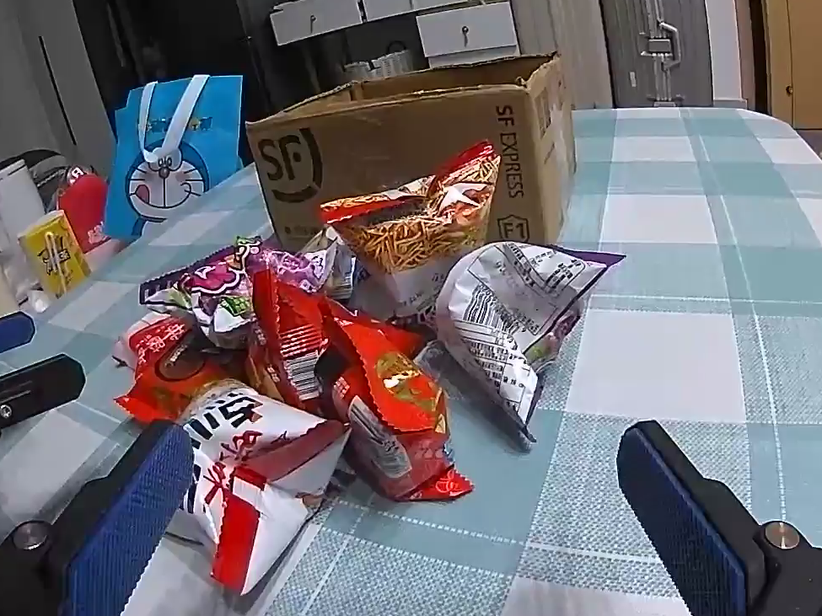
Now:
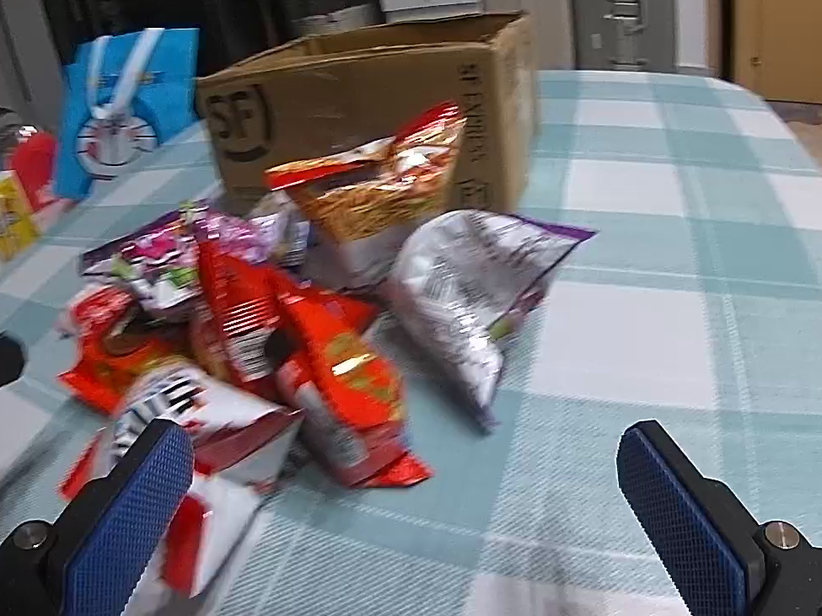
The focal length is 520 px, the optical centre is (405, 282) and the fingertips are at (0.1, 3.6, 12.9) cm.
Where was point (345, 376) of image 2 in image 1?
[391, 390]
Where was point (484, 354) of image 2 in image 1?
[521, 374]
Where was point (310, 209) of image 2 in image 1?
[359, 243]
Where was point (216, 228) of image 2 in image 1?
[269, 262]
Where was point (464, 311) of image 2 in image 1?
[503, 335]
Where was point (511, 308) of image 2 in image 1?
[547, 331]
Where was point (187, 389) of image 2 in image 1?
[242, 405]
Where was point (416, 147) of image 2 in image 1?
[456, 184]
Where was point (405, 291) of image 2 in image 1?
[449, 318]
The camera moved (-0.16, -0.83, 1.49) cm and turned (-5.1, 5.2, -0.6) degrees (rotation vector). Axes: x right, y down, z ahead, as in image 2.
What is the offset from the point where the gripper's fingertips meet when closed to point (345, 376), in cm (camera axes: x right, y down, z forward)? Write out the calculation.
In image 1: (391, 390)
Lens distortion: small
With the camera's turn undone = (391, 390) rotated by (5.1, -5.2, 0.6) degrees = (343, 343)
Shift in y = 343 - 376 = -33 px
Pixels from centre = 343 - 282 = 61 px
Depth = (focal length * move down - pixels from centre * move ahead) / shift = (520 * (-0.83) - 61 * 1.49) / (-33) = (-431.6 - 90.89) / (-33) = -522.49 / (-33) = 15.8 cm
Right of the camera = (x - centre x) * depth / focal length = (345 - 405) * 15.8 / 520 = -1.8 cm
Down from the camera = (y - centre y) * depth / focal length = (376 - 282) * 15.8 / 520 = 2.9 cm
Offset = (right, down, depth) - fingertips = (-1.8, 2.9, 15.8) - (0.1, 3.6, 12.9) = (-1.9, -0.7, 2.9) cm
If I closed now, would that point be between the fingertips? no
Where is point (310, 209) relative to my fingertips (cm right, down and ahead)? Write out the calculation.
In image 1: (359, 243)
Lens distortion: too large to triangulate
Depth by eye ≈ 21.6 cm
Right of the camera = (x - centre x) * depth / focal length = (310 - 405) * 21.6 / 520 = -3.9 cm
Down from the camera = (y - centre y) * depth / focal length = (209 - 282) * 21.6 / 520 = -3.0 cm
Offset = (right, down, depth) - fingertips = (-3.9, -3.0, 21.6) - (0.1, 3.6, 12.9) = (-4.0, -6.6, 8.7) cm
If I closed now, would that point be between the fingertips? no
